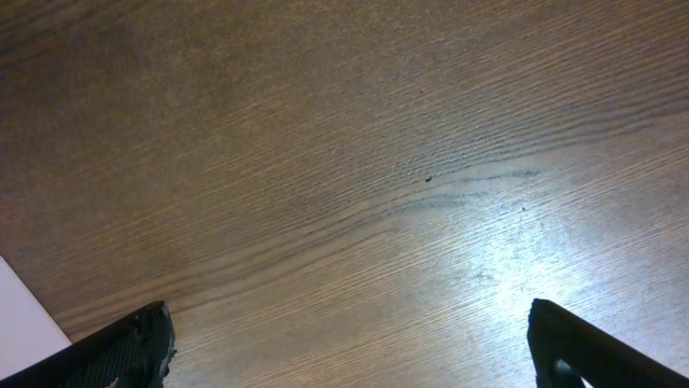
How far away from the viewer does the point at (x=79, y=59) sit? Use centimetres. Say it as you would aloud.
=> eighteen centimetres
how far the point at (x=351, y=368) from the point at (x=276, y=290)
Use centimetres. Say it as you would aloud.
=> eight centimetres
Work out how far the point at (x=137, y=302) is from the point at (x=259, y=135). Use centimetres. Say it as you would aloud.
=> fourteen centimetres
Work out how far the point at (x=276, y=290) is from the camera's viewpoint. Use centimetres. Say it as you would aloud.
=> twenty-three centimetres
